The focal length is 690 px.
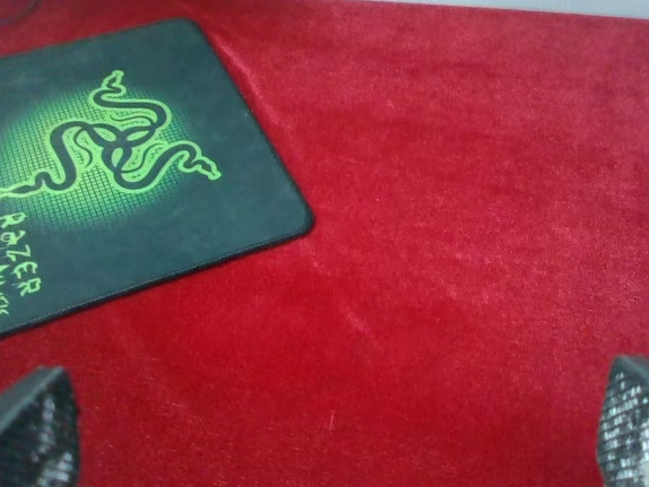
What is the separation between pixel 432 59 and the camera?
1.946 ft

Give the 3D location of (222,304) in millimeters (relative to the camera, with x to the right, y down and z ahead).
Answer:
(-64, 38, 434)

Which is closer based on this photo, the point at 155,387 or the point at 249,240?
the point at 155,387

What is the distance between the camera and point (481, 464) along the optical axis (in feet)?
1.230

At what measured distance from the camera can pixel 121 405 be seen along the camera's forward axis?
1.283 ft

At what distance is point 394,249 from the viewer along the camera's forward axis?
464 millimetres

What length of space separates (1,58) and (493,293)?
1.452 ft

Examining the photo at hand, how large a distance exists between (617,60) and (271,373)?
1.363ft

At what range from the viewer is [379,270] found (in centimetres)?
45.3

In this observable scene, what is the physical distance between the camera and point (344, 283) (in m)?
0.446

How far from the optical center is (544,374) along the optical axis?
1.343 ft

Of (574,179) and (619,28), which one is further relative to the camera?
(619,28)

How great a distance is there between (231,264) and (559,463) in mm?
228

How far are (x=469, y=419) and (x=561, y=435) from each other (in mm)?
50

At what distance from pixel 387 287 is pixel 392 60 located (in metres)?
0.238

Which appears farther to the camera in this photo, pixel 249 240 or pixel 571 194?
pixel 571 194

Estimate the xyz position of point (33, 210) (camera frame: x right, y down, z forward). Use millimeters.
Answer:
(-199, -23, 474)

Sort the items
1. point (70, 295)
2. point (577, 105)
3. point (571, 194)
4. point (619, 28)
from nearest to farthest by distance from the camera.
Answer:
1. point (70, 295)
2. point (571, 194)
3. point (577, 105)
4. point (619, 28)

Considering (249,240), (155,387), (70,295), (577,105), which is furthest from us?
(577,105)

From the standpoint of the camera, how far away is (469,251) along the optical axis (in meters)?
0.464

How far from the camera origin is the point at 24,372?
402mm

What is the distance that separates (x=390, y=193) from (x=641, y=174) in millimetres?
188

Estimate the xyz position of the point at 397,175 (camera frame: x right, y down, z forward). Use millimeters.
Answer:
(54, -50, 507)
